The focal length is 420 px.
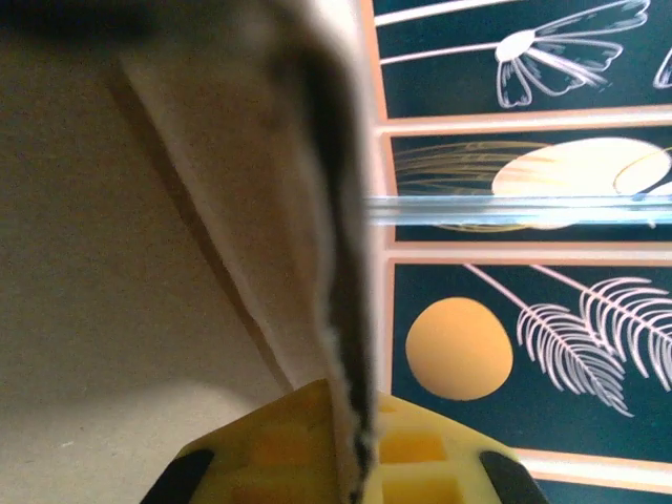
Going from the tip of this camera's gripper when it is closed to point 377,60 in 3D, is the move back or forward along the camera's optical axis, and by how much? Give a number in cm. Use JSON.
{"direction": "forward", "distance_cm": 34.9}

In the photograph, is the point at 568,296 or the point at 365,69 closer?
the point at 365,69

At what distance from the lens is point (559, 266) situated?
734 mm

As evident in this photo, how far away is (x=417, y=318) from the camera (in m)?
0.755

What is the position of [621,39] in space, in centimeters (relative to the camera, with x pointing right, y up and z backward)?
(27.4, 20.5, -39.2)

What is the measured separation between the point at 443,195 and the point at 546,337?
304 millimetres

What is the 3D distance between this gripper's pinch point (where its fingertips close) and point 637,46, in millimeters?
485

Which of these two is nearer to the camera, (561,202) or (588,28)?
(588,28)

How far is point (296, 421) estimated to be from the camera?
2.92 inches

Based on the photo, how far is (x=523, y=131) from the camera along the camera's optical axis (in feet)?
1.807

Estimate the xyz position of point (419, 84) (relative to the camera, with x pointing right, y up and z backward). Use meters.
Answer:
(0.098, 0.195, -0.476)

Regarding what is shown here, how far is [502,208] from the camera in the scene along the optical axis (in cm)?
76.1

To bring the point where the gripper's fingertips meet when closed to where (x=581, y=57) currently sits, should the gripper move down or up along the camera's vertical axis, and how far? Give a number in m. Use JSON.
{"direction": "up", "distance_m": 0.234}

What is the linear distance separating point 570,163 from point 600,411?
0.398 metres

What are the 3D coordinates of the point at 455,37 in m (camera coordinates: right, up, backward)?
(0.119, 0.213, -0.405)

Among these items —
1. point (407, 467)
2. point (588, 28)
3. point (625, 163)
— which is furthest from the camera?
point (625, 163)

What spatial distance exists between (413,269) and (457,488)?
736 millimetres

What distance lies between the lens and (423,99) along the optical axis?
1.644 feet

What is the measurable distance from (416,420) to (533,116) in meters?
0.541

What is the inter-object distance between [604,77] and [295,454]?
0.525 m

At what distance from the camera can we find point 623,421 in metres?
0.651

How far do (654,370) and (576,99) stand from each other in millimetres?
471

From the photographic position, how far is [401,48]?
424 millimetres

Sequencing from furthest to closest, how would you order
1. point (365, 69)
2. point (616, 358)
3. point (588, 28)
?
point (616, 358) > point (365, 69) > point (588, 28)

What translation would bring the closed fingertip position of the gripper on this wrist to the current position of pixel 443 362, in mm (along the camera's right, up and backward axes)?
(190, -155, -632)

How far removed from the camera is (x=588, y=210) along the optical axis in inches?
28.90

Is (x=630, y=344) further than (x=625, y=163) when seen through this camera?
Yes
